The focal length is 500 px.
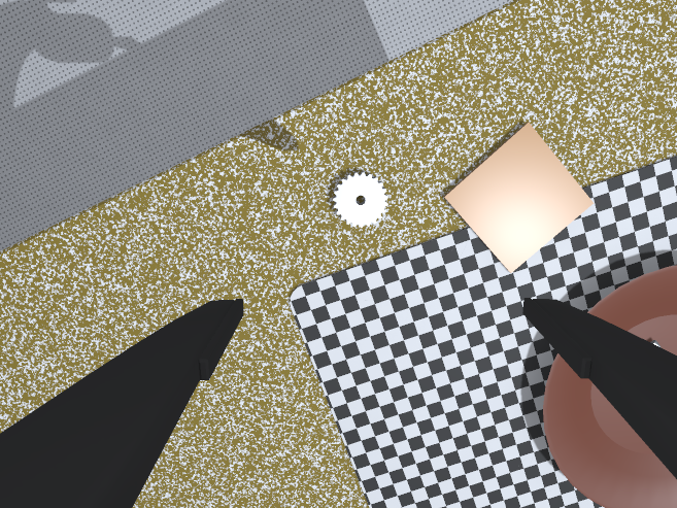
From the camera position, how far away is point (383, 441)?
1.202 ft

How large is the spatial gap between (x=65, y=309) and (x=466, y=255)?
0.894 feet

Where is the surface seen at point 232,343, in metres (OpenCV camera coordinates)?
(-0.073, 0.062, 0.352)

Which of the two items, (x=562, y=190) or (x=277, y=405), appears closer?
(x=562, y=190)

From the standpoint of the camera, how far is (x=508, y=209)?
1.068ft

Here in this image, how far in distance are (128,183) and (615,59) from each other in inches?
43.32

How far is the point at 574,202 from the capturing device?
0.325m

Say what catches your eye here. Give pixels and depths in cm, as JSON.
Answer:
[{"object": "plate", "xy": [598, 428], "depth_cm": 36.0}, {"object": "gear", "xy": [364, 208], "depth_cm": 32.0}, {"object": "tile", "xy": [518, 198], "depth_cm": 32.4}]

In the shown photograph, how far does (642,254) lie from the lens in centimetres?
33.6

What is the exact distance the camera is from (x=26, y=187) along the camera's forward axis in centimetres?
118.9

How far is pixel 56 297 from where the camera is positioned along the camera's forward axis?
1.126 feet

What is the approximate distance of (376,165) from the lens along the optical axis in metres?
0.325

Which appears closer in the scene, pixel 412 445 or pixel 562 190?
pixel 562 190

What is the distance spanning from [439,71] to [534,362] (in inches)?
8.20

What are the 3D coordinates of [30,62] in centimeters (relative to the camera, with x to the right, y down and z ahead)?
(-68.0, -42.3, 112.8)

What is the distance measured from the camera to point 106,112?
1.152m

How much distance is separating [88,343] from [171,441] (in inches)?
3.61
